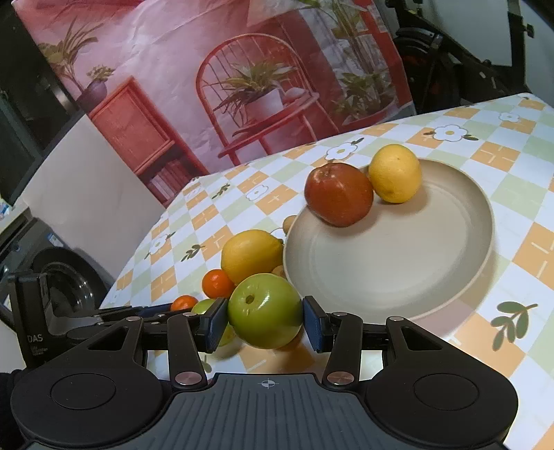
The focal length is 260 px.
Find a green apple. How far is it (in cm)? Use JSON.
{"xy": [265, 311], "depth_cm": 12.2}
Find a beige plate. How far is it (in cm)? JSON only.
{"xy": [391, 277], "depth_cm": 18.9}
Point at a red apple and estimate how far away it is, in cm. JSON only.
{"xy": [338, 199], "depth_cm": 22.7}
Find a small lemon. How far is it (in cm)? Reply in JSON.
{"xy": [395, 178], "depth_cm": 20.8}
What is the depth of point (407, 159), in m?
0.202
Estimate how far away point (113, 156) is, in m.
0.993
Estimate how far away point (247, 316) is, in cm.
12.4
